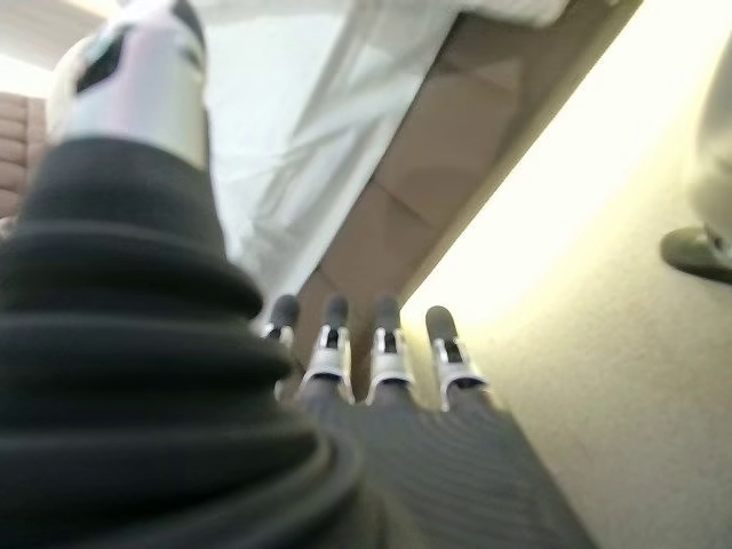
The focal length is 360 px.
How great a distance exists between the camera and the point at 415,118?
1.786 ft

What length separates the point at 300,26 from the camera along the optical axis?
1.680ft

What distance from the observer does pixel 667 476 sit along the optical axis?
46.9cm

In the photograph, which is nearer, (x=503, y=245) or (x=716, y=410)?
(x=716, y=410)

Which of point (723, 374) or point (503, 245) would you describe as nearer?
point (723, 374)

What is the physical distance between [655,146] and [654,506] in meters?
0.480

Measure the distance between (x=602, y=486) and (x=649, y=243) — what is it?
0.347 m

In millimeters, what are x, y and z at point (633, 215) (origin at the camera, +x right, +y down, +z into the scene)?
(416, -55, 519)

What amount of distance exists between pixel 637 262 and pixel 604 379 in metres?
0.172

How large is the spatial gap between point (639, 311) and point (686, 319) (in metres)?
0.047

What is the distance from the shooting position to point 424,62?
53.0 centimetres

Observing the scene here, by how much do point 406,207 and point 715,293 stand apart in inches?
15.71

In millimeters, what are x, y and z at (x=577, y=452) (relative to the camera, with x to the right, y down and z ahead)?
(346, 291, 536)

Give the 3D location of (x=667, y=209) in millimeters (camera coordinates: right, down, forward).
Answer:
(443, -60, 496)

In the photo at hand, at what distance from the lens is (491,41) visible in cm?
48.0

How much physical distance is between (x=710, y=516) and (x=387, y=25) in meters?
0.738

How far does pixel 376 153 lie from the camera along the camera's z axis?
22.76 inches

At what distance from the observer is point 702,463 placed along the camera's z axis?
450mm

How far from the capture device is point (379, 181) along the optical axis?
581 mm

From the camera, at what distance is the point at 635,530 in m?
0.483
